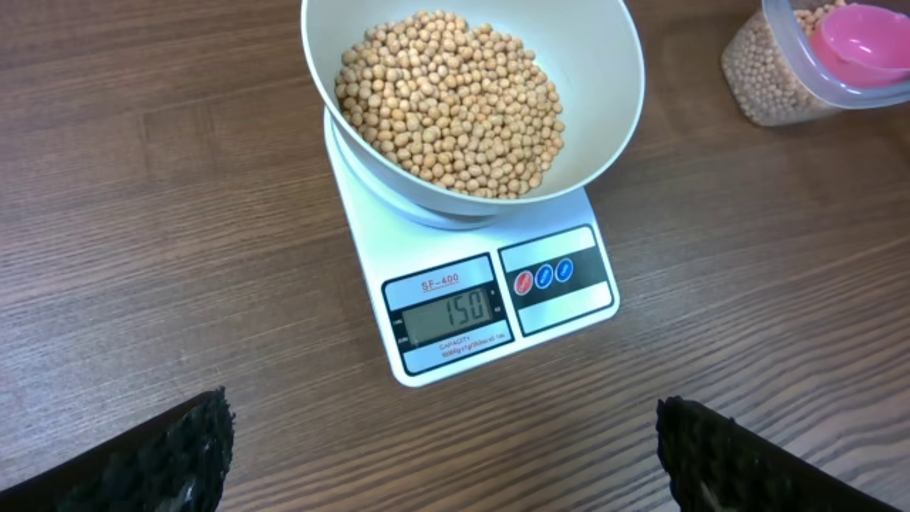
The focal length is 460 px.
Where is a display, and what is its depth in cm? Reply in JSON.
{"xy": [444, 317], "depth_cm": 26.6}
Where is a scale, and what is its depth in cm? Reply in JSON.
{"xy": [488, 285], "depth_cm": 27.5}
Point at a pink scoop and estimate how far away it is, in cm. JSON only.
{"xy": [860, 37], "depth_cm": 35.9}
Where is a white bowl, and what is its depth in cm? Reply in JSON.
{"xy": [579, 33], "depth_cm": 26.3}
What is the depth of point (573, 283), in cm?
28.9
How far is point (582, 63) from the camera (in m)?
0.268
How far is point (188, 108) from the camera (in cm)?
27.9
